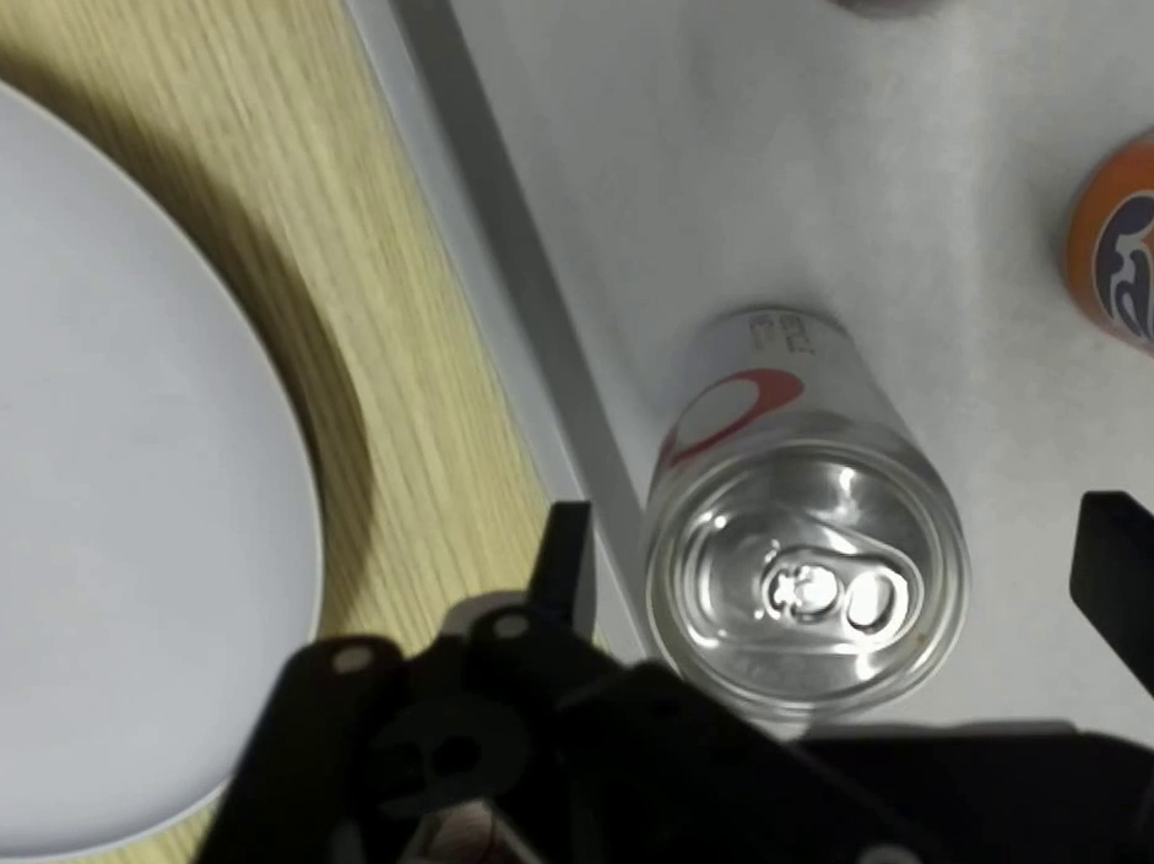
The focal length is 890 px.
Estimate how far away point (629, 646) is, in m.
0.260
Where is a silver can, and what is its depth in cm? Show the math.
Pixel: (808, 561)
Endpoints: (648, 514), (957, 514)
Apparent span = 957 - 648 = 309 px
Real span ≈ 5.1 cm
Depth = focal length * real span / apparent span = 890 * 5.1 / 309 = 14.7 cm
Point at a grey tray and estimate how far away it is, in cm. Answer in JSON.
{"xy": [781, 151], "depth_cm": 22.7}
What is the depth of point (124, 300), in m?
0.247
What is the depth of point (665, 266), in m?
0.238
